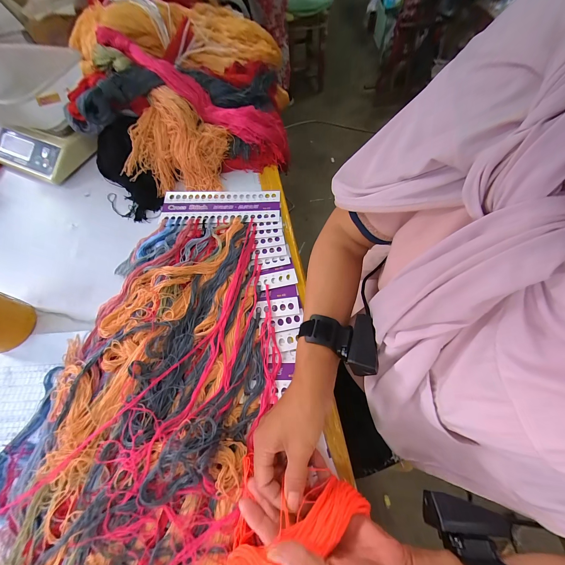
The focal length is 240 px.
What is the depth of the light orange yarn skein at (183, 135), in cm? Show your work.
Edges: (129, 128), (222, 188)
True span ≈ 23.4 cm
Apparent span = √((222 - 129)² + (188 - 128)²) = 111 px
Depth = focal length · true span / apparent span = 240 · 23.4 / 111 = 50.6 cm
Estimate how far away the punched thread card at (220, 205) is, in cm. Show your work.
Edges: (162, 205), (281, 208)
True span ≈ 24.2 cm
Apparent span = √((281 - 162)² + (208 - 205)²) = 119 px
Depth = focal length · true span / apparent span = 240 · 24.2 / 119 = 48.8 cm
